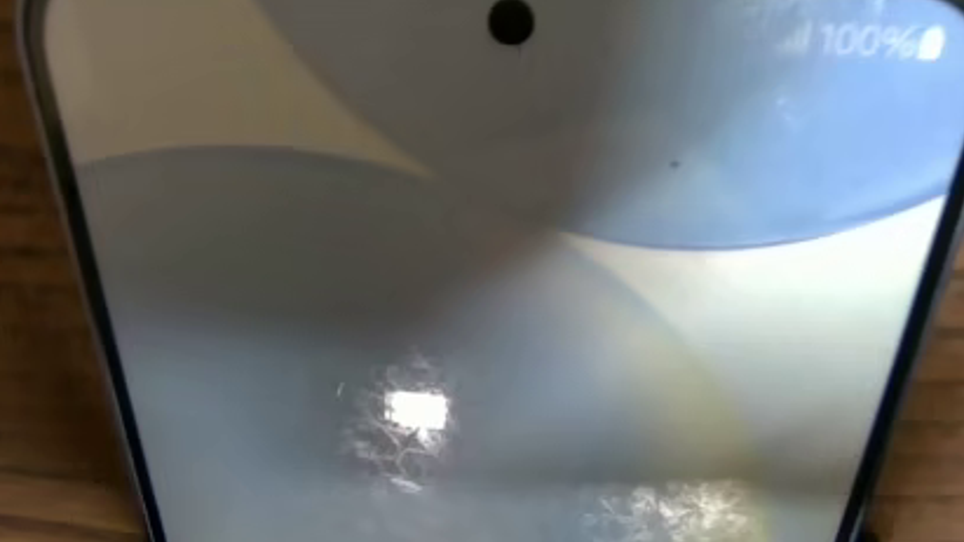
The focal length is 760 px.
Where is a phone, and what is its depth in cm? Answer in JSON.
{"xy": [514, 198], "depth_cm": 6.1}
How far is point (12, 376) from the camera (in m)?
0.09
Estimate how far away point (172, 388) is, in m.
0.07
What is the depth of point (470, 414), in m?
0.07
